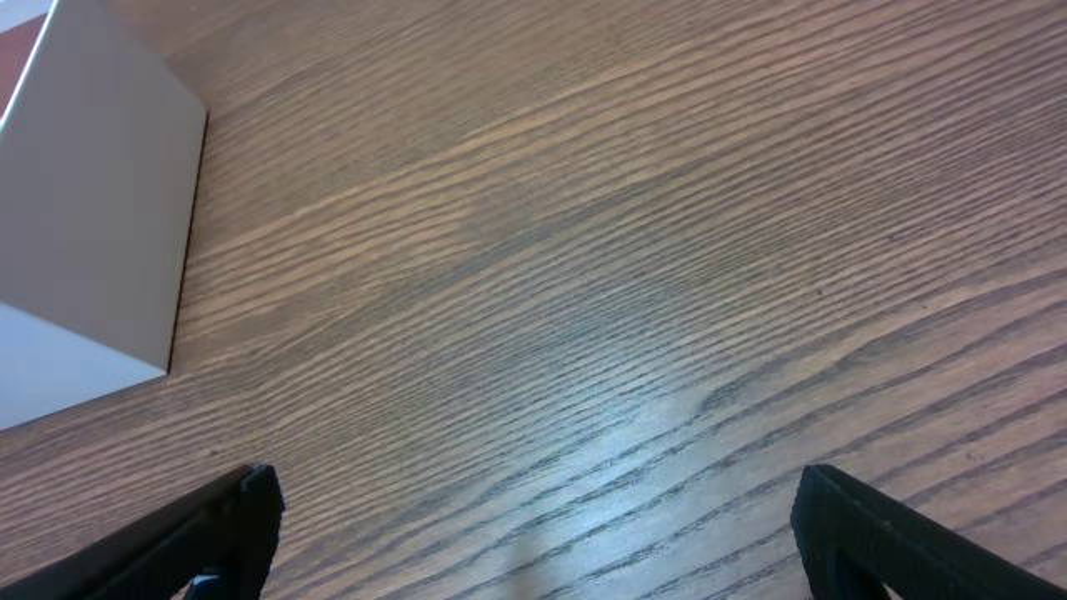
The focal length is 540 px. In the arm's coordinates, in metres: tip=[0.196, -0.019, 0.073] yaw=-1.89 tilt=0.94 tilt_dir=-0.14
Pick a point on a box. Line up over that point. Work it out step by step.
Box: pixel (102, 122)
Spot straight below the gripper: (593, 536)
Gap right in the image ≈ -0.214 m
Gap up in the image ≈ 0.176 m
Image right, in the arm's axes = (cos(yaw), sin(yaw)) = (cos(-1.89), sin(-1.89)) = (-0.314, -0.949)
Image up, in the arm's axes = (-sin(yaw), cos(yaw)) = (0.949, -0.314)
Move = gap right × image right + gap up × image up = -0.214 × (-0.314, -0.949) + 0.176 × (0.949, -0.314) = (0.234, 0.148) m
New position = tip + move = (0.196, -0.019) + (0.234, 0.148) = (0.430, 0.129) m
Distance to move = √(0.234² + 0.148²) = 0.277 m
Lined up to begin with (within 0.02 m)? 0.277 ≥ 0.02, so no
